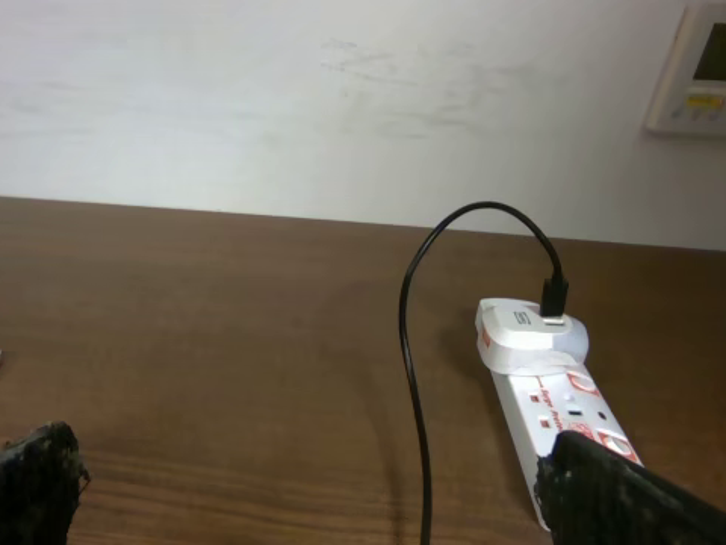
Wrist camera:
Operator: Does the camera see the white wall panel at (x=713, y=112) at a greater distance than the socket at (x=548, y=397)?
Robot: yes
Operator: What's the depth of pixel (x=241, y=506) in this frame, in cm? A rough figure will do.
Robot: That's 27 centimeters.
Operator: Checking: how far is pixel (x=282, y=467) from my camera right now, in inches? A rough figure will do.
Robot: It's roughly 12 inches from the lens.
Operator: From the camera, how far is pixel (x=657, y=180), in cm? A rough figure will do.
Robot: I'd say 63 centimeters.
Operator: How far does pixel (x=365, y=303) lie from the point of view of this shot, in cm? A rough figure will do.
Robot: Roughly 48 centimeters.
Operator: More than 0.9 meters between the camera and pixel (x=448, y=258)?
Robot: no
